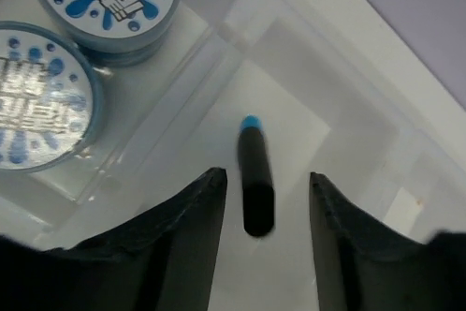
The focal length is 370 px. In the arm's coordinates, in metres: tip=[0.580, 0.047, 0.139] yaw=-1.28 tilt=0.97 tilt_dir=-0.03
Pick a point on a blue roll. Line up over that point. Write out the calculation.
Blue roll: pixel (41, 92)
Going straight down, the gripper lands at: (203, 164)
Offset right in the picture ~ -0.085 m
Offset up in the picture ~ 0.037 m
Picture right, in the arm's axes = (cos(yaw), sin(yaw)) = (cos(-1.28), sin(-1.28)) = (0.287, -0.958)
Picture up, in the arm's axes = (-sin(yaw), cos(yaw)) = (0.958, 0.287)
Move = offset right * picture right + offset up * picture up = -0.085 * (0.287, -0.958) + 0.037 * (0.958, 0.287) = (0.011, 0.092) m
Goal = tip + move = (0.580, 0.047) + (0.011, 0.092) = (0.591, 0.139) m
Distance to move = sqrt(0.011**2 + 0.092**2) = 0.093 m
Lined up before the move (within 0.02 m)? 0.093 >= 0.02, so no
